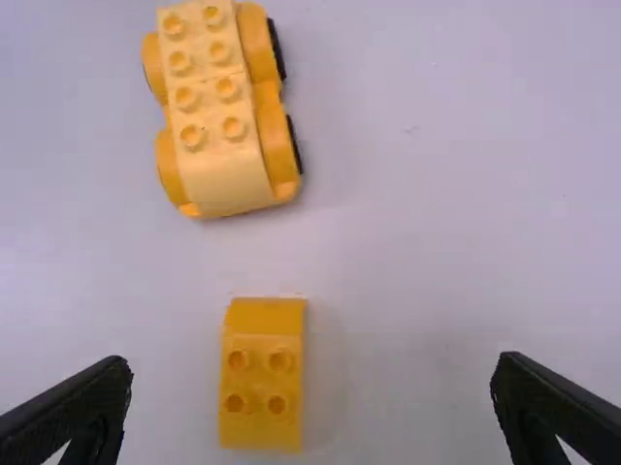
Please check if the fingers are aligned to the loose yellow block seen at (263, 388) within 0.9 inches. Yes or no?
No

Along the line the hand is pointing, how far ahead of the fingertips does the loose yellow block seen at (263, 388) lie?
About 1.3 inches

